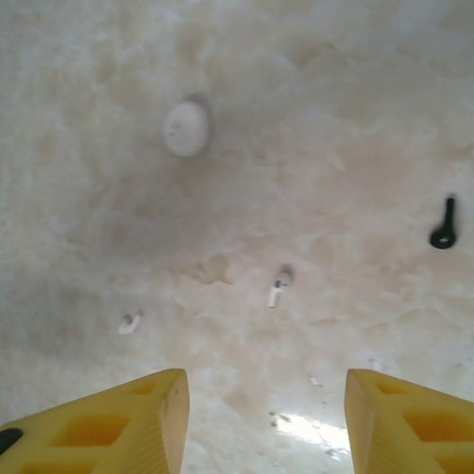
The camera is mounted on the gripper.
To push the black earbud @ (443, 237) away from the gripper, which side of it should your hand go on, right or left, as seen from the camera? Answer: Left
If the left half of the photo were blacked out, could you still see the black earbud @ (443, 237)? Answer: Yes
